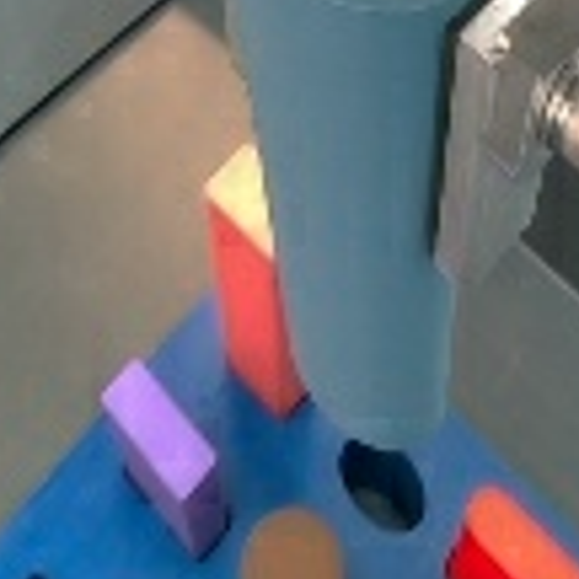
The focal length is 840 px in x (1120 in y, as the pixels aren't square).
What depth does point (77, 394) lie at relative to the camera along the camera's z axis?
18.59 inches

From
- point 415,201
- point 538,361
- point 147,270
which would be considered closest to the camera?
point 415,201

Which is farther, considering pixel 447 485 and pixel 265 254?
pixel 447 485

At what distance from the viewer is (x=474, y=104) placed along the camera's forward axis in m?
0.11

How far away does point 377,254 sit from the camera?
137 mm

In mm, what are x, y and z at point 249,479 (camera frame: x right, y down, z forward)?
(-19, 67, 395)

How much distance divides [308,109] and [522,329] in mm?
387

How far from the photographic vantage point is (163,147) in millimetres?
546

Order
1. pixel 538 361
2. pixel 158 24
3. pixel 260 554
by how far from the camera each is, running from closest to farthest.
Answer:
pixel 260 554 → pixel 538 361 → pixel 158 24

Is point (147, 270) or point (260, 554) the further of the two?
point (147, 270)

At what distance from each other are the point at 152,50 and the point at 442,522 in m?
0.33

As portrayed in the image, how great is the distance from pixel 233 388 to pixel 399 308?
0.898 ft

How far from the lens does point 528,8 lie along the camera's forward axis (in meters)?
0.10

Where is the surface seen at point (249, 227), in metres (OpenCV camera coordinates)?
(-0.015, -0.018, 0.331)

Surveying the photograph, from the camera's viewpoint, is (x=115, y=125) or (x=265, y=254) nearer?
(x=265, y=254)

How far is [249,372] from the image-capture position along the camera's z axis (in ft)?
1.33

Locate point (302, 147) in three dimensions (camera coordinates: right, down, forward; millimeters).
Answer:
(2, -16, 126)

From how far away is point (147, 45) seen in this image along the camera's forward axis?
0.58 metres

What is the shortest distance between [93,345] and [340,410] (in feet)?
1.09

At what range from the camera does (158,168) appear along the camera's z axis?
1.766ft

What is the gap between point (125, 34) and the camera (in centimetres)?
58.9

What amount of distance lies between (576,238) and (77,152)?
0.31 metres

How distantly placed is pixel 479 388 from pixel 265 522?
0.593ft
